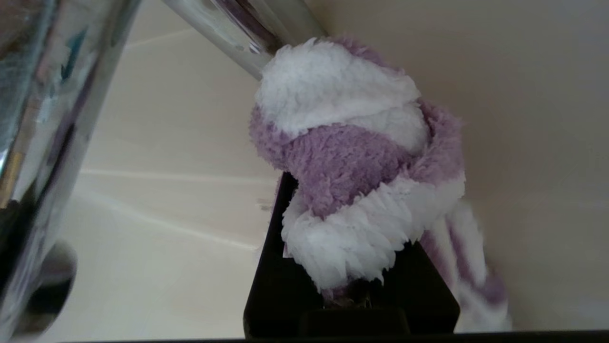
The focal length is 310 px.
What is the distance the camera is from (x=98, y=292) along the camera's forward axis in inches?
13.35

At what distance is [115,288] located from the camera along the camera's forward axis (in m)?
0.345
